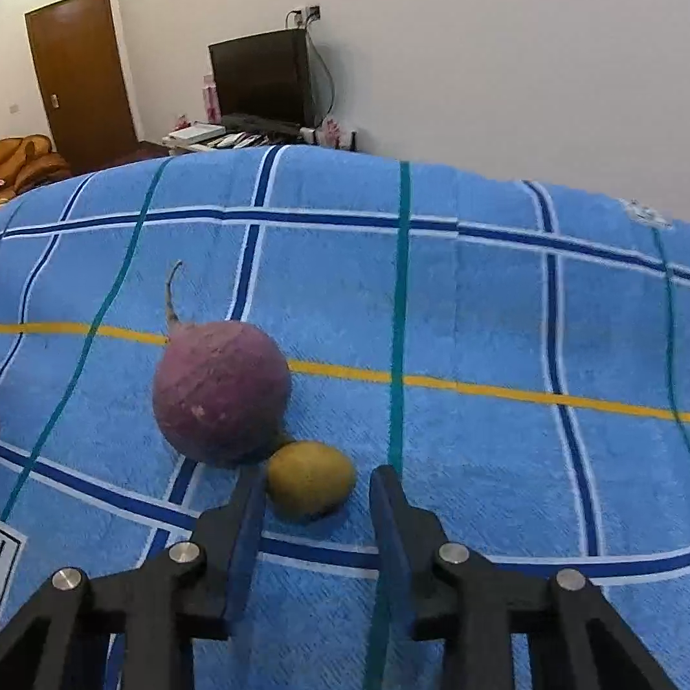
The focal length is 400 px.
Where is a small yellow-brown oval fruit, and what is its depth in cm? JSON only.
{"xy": [311, 476], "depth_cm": 11.8}
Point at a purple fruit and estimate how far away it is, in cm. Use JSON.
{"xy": [221, 386], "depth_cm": 12.0}
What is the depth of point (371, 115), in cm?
124.6
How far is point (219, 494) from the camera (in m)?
0.14
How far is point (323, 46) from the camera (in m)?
1.17
